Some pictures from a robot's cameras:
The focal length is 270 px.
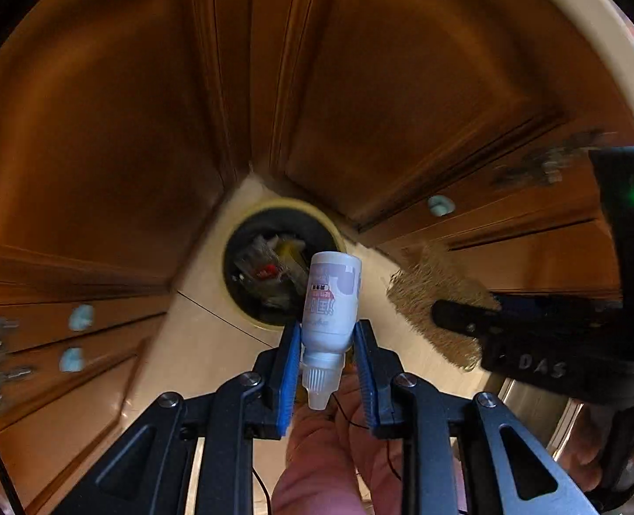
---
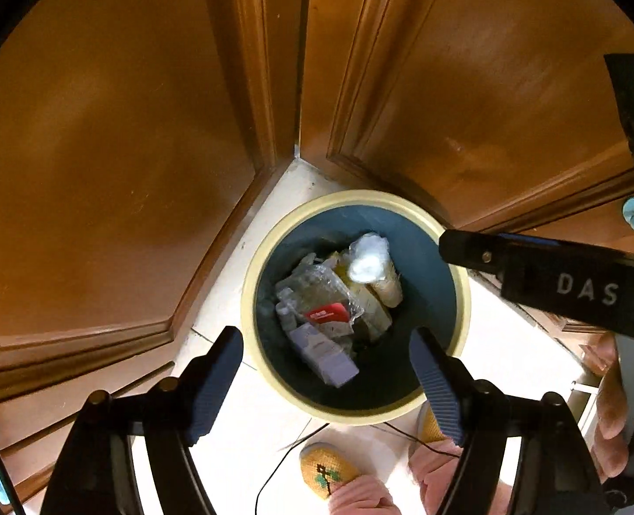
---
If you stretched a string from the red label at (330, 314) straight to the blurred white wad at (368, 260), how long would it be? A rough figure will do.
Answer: The distance of the red label at (330, 314) from the blurred white wad at (368, 260) is about 88 millimetres.
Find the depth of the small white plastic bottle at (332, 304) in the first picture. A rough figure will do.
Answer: Looking through the camera, the small white plastic bottle at (332, 304) in the first picture is about 113 millimetres away.
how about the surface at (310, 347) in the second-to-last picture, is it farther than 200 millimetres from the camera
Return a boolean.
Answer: False
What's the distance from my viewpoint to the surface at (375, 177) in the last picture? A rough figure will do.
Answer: The depth at the surface at (375, 177) in the last picture is 383 millimetres.
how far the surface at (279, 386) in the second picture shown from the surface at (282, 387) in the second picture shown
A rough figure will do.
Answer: The direct distance between the surface at (279, 386) in the second picture shown and the surface at (282, 387) in the second picture shown works out to 2 millimetres.
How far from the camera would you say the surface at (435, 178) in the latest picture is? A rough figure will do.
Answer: The range from the camera to the surface at (435, 178) in the latest picture is 300 millimetres.
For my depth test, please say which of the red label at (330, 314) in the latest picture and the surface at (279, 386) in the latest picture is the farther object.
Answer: From the camera's viewpoint, the farther of the red label at (330, 314) in the latest picture and the surface at (279, 386) in the latest picture is the red label at (330, 314) in the latest picture.
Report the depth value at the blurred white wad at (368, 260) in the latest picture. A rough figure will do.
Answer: As far as I can tell, the blurred white wad at (368, 260) in the latest picture is 354 millimetres from the camera.
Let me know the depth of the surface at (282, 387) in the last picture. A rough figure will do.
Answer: Seen from the camera, the surface at (282, 387) in the last picture lies at a depth of 237 millimetres.
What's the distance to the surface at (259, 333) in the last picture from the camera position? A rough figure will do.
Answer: The surface at (259, 333) in the last picture has a depth from the camera of 268 millimetres.
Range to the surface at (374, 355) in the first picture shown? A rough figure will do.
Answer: The surface at (374, 355) in the first picture shown lies at roughly 91 millimetres from the camera.
